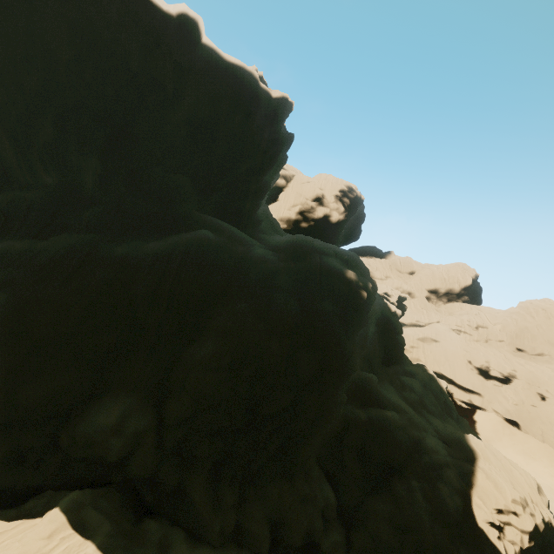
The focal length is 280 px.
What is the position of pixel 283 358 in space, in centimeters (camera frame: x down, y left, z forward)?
(580, -46, 1988)

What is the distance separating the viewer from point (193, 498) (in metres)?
17.1

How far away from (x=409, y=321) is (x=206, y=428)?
62.7 metres

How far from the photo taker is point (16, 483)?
15.5 meters

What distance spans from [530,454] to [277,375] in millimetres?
49065

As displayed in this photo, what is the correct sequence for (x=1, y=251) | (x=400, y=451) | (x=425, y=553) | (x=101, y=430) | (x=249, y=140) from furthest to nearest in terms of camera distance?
(x=249, y=140)
(x=400, y=451)
(x=1, y=251)
(x=425, y=553)
(x=101, y=430)

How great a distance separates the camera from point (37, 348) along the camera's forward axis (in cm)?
1801

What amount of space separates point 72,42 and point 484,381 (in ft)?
243

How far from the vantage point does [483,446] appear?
969 inches

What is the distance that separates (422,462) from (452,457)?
9.89 ft

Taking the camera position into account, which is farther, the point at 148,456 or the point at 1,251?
the point at 1,251

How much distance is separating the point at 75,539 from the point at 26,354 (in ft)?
36.4

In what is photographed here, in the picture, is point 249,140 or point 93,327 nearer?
point 93,327

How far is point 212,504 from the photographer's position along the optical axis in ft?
58.1

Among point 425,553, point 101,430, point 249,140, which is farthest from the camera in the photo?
point 249,140

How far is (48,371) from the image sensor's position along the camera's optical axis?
58.0ft

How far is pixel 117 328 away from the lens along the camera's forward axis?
2105 centimetres

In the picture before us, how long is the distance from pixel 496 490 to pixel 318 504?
13.0m

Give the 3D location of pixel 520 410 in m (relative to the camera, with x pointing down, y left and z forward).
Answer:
(22.79, -41.49, 47.63)

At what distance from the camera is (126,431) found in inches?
674

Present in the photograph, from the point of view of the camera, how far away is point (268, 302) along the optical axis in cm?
2198

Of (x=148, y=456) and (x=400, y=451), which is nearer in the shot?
(x=148, y=456)

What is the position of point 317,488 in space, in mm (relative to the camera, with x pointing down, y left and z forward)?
(16358, -3128, 21651)
